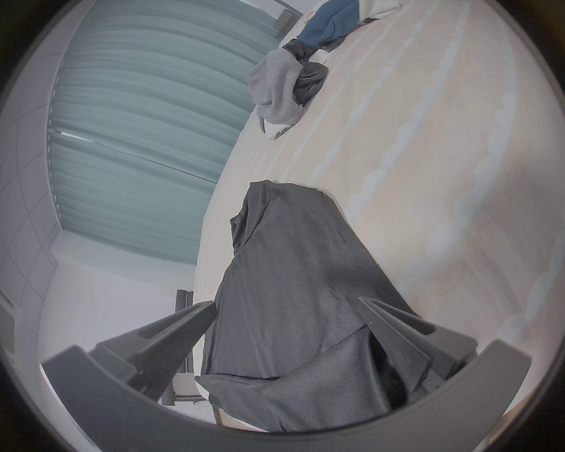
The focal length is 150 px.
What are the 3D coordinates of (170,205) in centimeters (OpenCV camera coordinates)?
(-135.2, -24.2, 157.7)

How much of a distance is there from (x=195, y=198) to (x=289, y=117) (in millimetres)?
1711

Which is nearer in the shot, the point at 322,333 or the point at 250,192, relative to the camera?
the point at 322,333

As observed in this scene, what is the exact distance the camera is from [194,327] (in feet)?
0.214

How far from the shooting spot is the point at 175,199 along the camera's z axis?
155.2 cm

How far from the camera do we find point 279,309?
0.174m

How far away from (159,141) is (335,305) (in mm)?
1784

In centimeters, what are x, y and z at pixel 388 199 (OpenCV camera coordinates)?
(8.7, -2.2, 10.8)

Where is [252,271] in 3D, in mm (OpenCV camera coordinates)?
(-50, 77, 251)

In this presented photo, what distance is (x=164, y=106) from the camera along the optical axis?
0.900 metres

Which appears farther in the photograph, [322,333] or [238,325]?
[238,325]

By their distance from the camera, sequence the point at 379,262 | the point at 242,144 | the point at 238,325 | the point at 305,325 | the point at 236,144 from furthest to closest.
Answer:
the point at 236,144 > the point at 242,144 > the point at 238,325 > the point at 305,325 > the point at 379,262

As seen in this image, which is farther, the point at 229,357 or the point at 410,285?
the point at 229,357

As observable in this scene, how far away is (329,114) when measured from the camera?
196mm

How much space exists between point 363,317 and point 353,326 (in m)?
0.031

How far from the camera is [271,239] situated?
22.7 cm

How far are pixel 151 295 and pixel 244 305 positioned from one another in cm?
252.1

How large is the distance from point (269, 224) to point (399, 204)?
0.588 feet

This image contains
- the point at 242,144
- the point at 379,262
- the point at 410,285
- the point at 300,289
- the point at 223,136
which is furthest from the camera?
the point at 223,136

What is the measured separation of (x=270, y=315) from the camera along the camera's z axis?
184mm

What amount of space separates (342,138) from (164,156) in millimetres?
1719

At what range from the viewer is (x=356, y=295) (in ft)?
0.355

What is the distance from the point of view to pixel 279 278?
0.622 feet
